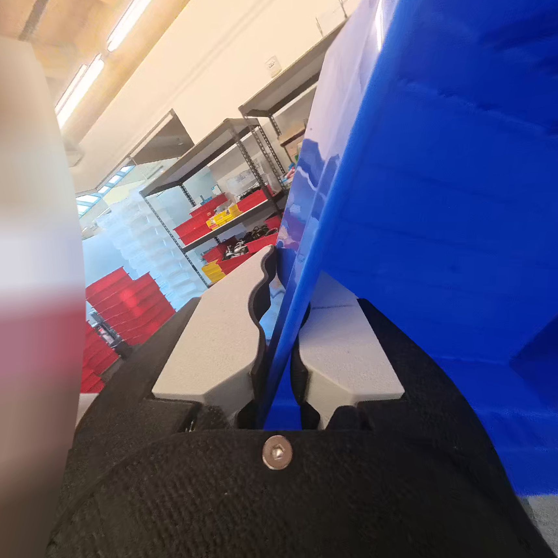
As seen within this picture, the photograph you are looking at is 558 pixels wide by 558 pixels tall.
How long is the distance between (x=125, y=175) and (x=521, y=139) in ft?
13.63

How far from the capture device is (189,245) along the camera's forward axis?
2.67 meters

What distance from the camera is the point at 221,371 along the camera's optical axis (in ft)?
0.23

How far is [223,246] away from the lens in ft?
9.45

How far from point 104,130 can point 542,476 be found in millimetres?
4202

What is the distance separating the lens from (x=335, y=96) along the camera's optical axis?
10.3 centimetres

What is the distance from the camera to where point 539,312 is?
227mm

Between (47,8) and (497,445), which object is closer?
(497,445)

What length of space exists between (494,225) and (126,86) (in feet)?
12.38

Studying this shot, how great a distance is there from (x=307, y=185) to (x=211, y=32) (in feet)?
10.28

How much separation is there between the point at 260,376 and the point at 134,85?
3.73 m

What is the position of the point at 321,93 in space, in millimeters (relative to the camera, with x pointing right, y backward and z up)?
(21, -127, 93)

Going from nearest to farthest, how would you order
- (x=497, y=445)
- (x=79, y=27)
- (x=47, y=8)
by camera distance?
(x=497, y=445)
(x=47, y=8)
(x=79, y=27)

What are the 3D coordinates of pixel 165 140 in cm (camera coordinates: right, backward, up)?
(-134.8, -304.3, 164.7)

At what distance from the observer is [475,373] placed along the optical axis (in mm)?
240

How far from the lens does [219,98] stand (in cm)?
251.0

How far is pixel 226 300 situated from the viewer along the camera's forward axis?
0.10 m

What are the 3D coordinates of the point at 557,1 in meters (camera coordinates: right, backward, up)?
(0.105, -0.095, 0.105)

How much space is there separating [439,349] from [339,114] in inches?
8.89

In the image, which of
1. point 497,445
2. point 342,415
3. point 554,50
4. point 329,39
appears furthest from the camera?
point 329,39

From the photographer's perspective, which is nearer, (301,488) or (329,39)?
(301,488)

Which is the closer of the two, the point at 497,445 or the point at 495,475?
the point at 495,475

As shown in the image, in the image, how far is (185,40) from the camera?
236.9 cm
